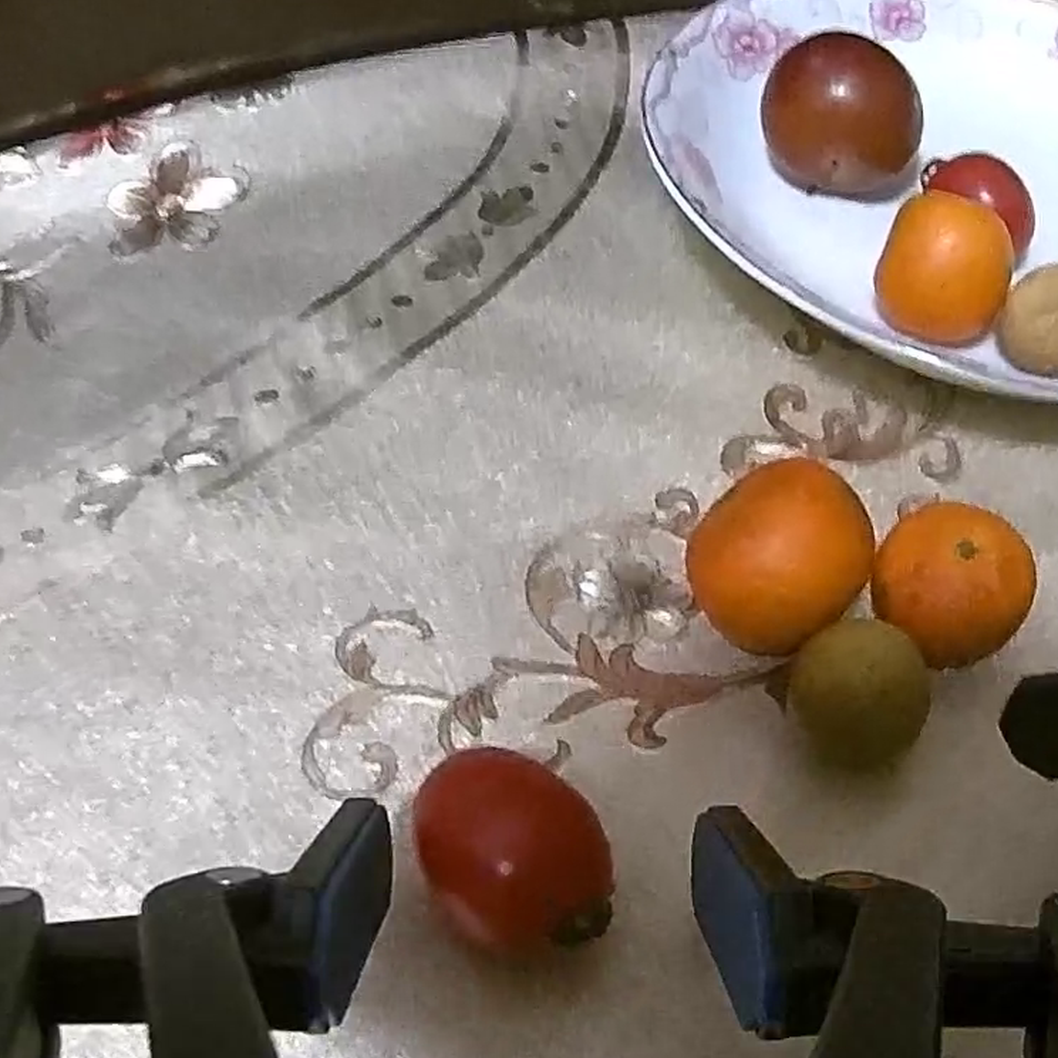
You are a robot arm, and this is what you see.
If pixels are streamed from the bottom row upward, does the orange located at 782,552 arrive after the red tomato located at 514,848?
yes

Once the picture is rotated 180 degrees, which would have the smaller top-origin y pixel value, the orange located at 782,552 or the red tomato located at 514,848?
the red tomato

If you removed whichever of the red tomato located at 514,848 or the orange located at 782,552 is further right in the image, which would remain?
the red tomato

